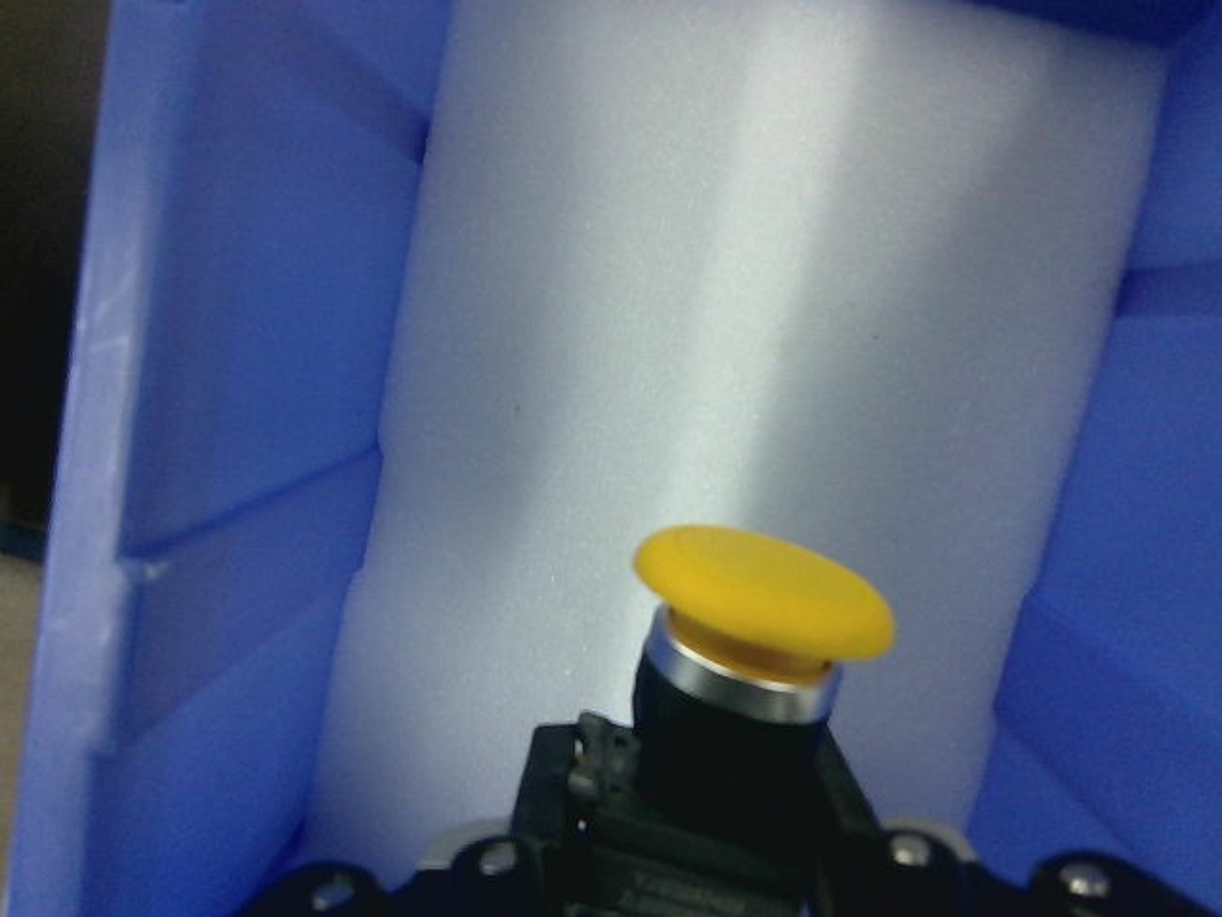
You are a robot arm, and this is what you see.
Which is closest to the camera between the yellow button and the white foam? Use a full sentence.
Of the yellow button and the white foam, the lower depth value goes to the yellow button.

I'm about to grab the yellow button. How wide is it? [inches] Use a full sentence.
The yellow button is approximately 1.6 inches in width.

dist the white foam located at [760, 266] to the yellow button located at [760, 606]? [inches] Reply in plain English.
Straight-line distance, the white foam located at [760, 266] to the yellow button located at [760, 606]: 4.6 inches.

